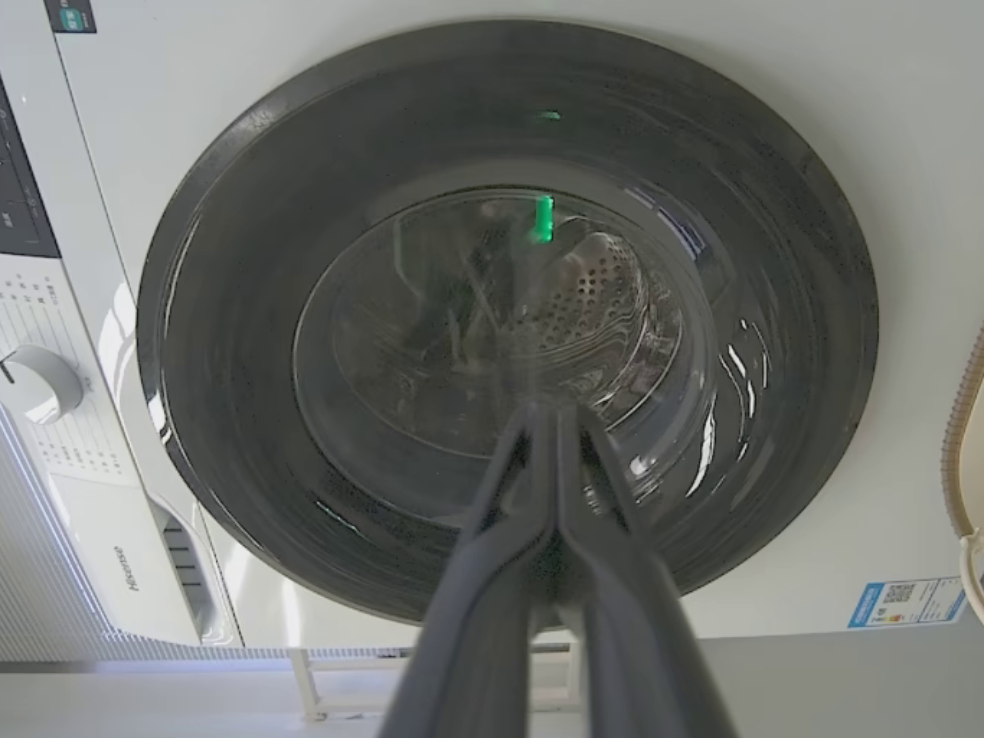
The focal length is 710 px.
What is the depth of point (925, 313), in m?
0.464
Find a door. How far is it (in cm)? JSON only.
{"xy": [218, 281], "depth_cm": 39.9}
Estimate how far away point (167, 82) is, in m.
0.361
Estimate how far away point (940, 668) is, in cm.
70.2
